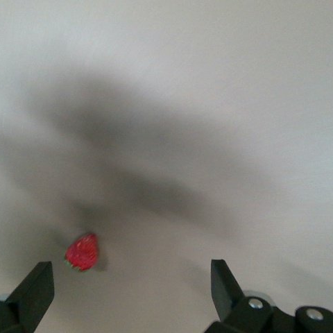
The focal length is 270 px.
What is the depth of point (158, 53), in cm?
24.4
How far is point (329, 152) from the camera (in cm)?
20.3
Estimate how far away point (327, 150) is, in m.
0.203
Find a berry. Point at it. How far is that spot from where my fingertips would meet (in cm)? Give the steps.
Where the fingertips would meet: at (132, 265), depth ≈ 16.4 cm
Berry: at (83, 250), depth ≈ 27.1 cm
Forward = object depth − fingertip depth = 27.1 − 16.4 = 10.7 cm
Right of the fingertips ≈ -5.7 cm
Down from the fingertips ≈ 2.4 cm
Distance = √(forward² + right² + down²) = √(10.7² + (-5.7)² + 2.4²) = 12.4 cm
